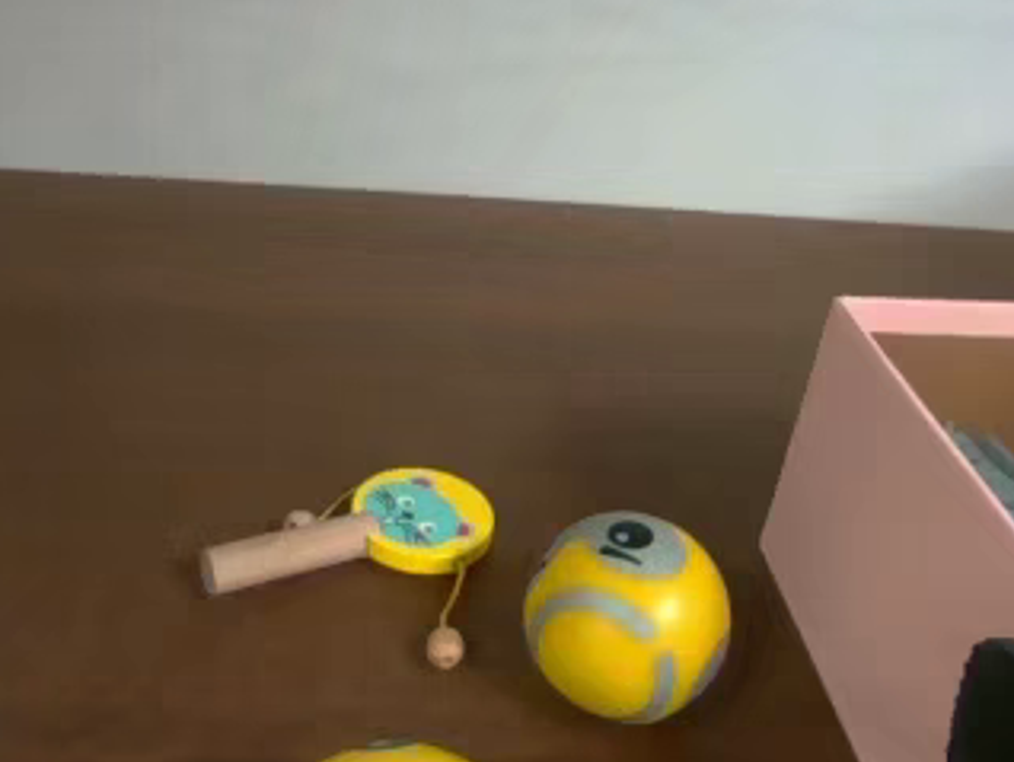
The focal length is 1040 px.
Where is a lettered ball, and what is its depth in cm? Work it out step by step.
Location: (629, 604)
Endpoints: (580, 707), (678, 528)
Apparent span = √((678 - 580)² + (707 - 528)²) = 204 px
Physical span ≈ 5.5 cm
Depth = focal length × physical span / apparent span = 1040 × 5.5 / 204 = 28.0 cm
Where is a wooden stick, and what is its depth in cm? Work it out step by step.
Location: (253, 559)
Endpoints: (201, 574), (371, 531)
Apparent span = √((371 - 201)² + (574 - 531)²) = 175 px
Physical span ≈ 5.6 cm
Depth = focal length × physical span / apparent span = 1040 × 5.6 / 175 = 33.3 cm
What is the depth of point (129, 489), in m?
0.37
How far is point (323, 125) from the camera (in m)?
0.59
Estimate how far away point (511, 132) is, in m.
0.60
